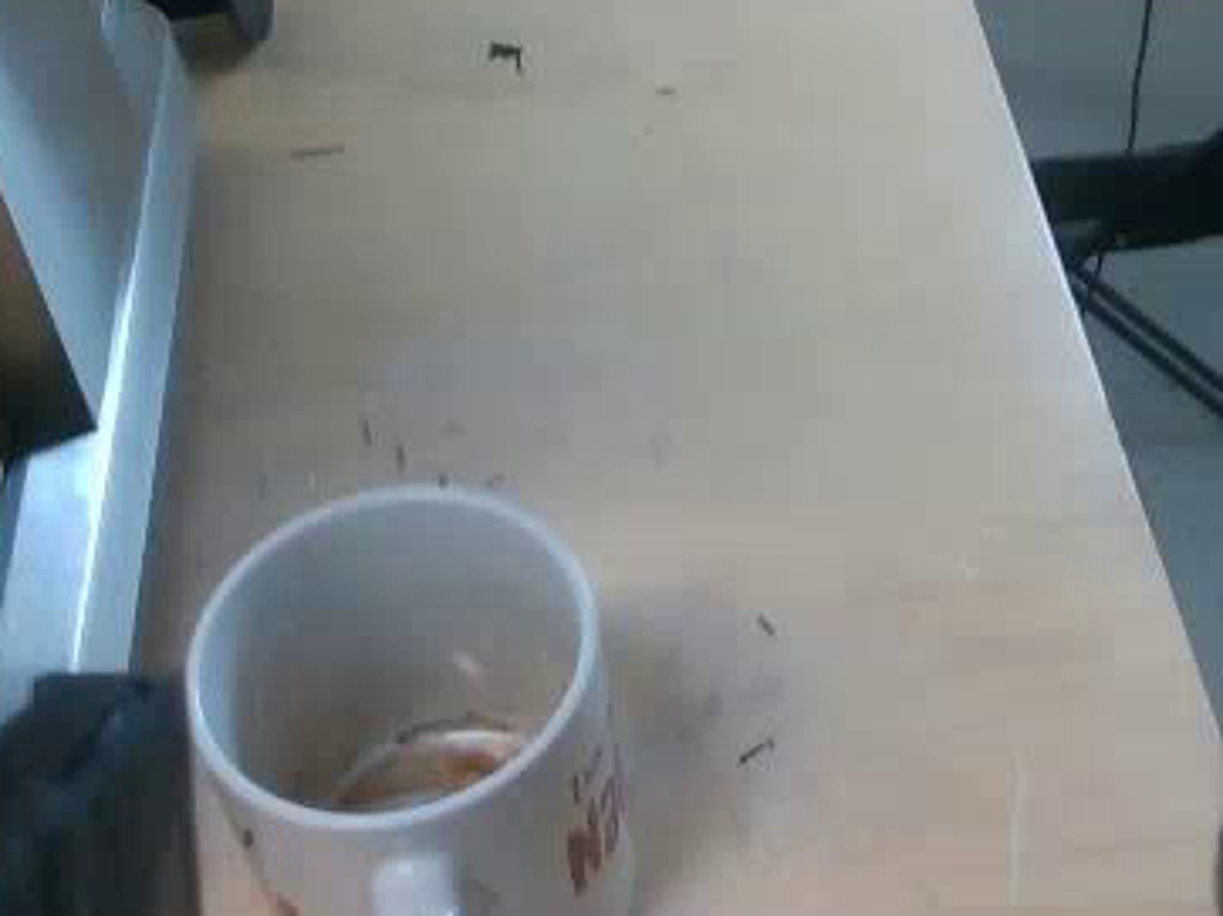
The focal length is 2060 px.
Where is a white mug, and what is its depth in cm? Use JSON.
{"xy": [407, 640], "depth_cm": 46.0}
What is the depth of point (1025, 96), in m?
1.513
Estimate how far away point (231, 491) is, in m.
0.568
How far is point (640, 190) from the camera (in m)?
0.647
